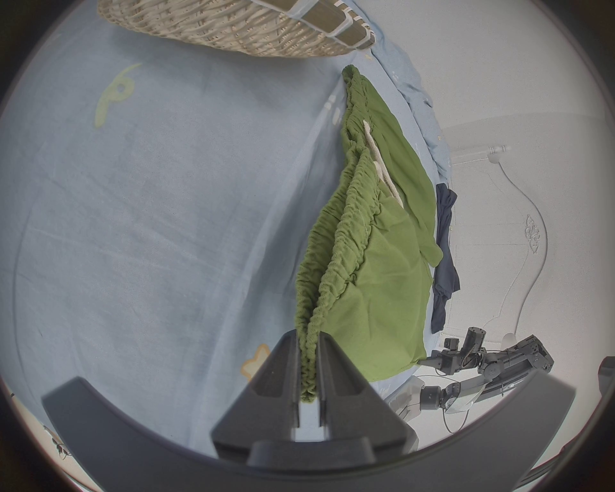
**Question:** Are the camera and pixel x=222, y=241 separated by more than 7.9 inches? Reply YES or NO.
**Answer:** NO

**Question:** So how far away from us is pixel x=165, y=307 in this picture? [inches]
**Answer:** 2.6

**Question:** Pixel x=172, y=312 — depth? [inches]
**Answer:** 2.7

